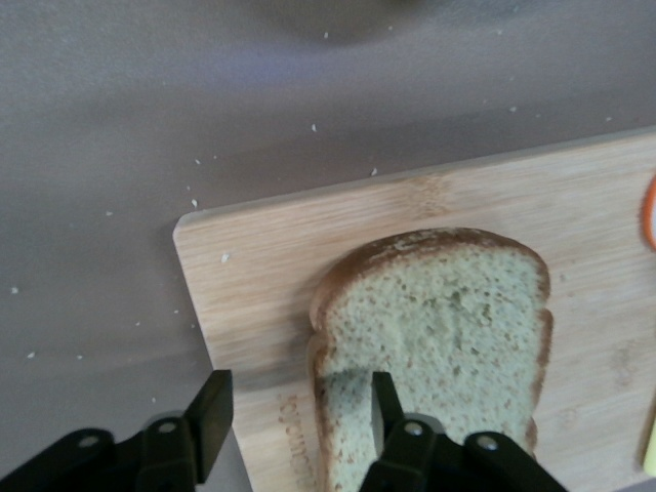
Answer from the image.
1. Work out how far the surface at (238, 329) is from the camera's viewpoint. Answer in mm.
The surface at (238, 329) sits about 160 millimeters away.
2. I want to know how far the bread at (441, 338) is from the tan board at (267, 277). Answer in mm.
They're about 75 millimeters apart.
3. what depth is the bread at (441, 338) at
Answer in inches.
The bread at (441, 338) sits about 6.4 inches away.
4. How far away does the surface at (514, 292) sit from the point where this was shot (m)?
0.162 meters.
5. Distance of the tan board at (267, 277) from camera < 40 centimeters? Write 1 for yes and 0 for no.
1
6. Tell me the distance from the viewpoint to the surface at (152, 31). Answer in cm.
About 13.1 centimeters.
